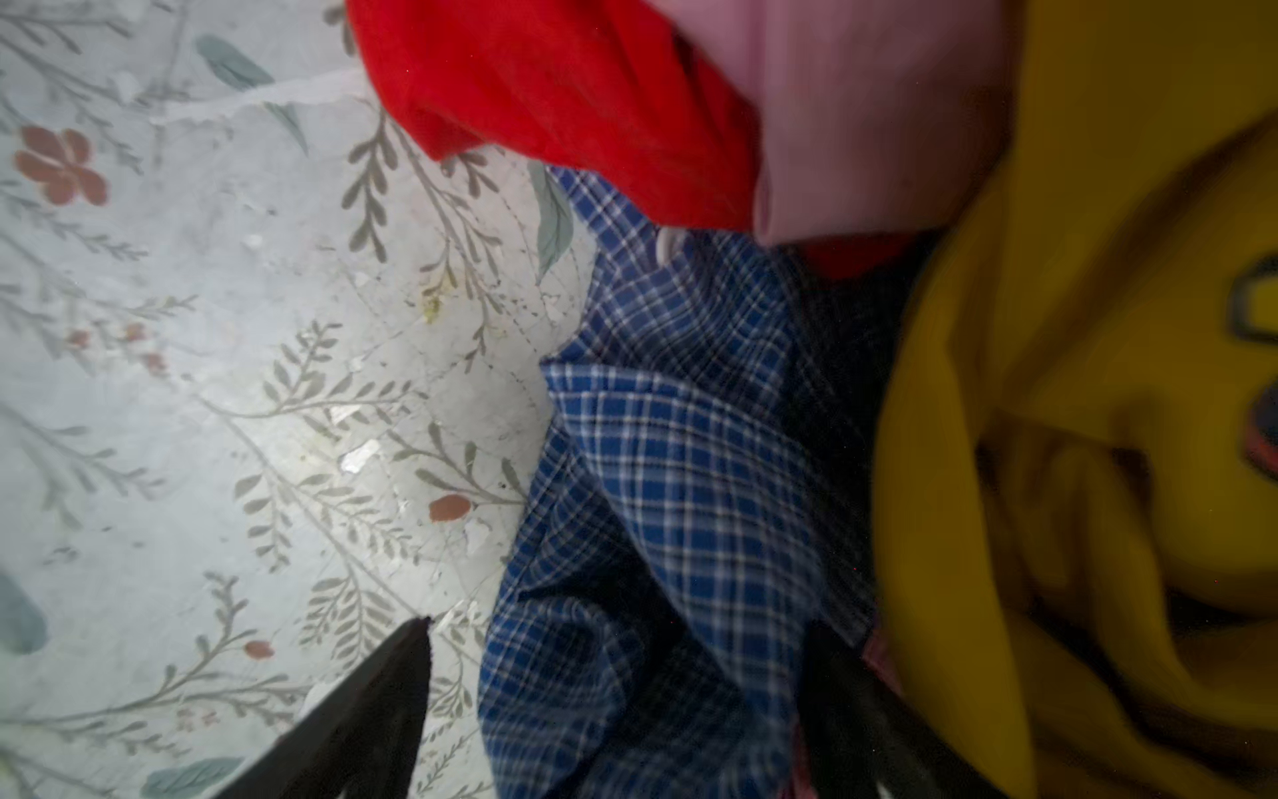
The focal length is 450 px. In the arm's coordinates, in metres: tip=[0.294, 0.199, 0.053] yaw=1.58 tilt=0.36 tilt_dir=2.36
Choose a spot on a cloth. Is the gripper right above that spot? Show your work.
Cloth: pixel (691, 428)
Going straight down, the gripper lands at: (590, 580)
Error right in the picture ≈ 0.017 m
Error up in the picture ≈ 0.043 m
Picture right, in the arm's axes = (cos(yaw), sin(yaw)) = (cos(1.58), sin(1.58)) = (-0.009, 1.000)
Picture up, in the arm's axes = (-sin(yaw), cos(yaw)) = (-1.000, -0.009)
Move = error right × picture right + error up × picture up = 0.017 × (-0.009, 1.000) + 0.043 × (-1.000, -0.009) = (-0.043, 0.017) m
Target = tip + move = (0.294, 0.199) + (-0.043, 0.017) = (0.251, 0.216) m
Distance to move = √((-0.043)² + 0.017²) = 0.046 m
Lined up (within 0.02 m)? 0.046 ≥ 0.02, so no
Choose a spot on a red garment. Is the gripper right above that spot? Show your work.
Red garment: pixel (553, 84)
Going straight down, the gripper lands at: (590, 580)
Error right in the picture ≈ -0.009 m
Error up in the picture ≈ 0.100 m
Picture right, in the arm's axes = (cos(yaw), sin(yaw)) = (cos(1.58), sin(1.58)) = (-0.009, 1.000)
Picture up, in the arm's axes = (-sin(yaw), cos(yaw)) = (-1.000, -0.009)
Move = error right × picture right + error up × picture up = -0.009 × (-0.009, 1.000) + 0.100 × (-1.000, -0.009) = (-0.100, -0.010) m
Target = tip + move = (0.294, 0.199) + (-0.100, -0.010) = (0.194, 0.189) m
Distance to move = √((-0.100)² + (-0.010)²) = 0.100 m
Lined up (within 0.02 m)? 0.100 ≥ 0.02, so no
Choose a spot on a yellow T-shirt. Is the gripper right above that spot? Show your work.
Yellow T-shirt: pixel (1079, 415)
Going straight down, the gripper lands at: (590, 580)
Error right in the picture ≈ 0.066 m
Error up in the picture ≈ 0.051 m
Picture right, in the arm's axes = (cos(yaw), sin(yaw)) = (cos(1.58), sin(1.58)) = (-0.009, 1.000)
Picture up, in the arm's axes = (-sin(yaw), cos(yaw)) = (-1.000, -0.009)
Move = error right × picture right + error up × picture up = 0.066 × (-0.009, 1.000) + 0.051 × (-1.000, -0.009) = (-0.052, 0.066) m
Target = tip + move = (0.294, 0.199) + (-0.052, 0.066) = (0.242, 0.265) m
Distance to move = √((-0.052)² + 0.066²) = 0.084 m
Lined up (within 0.02 m)? 0.084 ≥ 0.02, so no
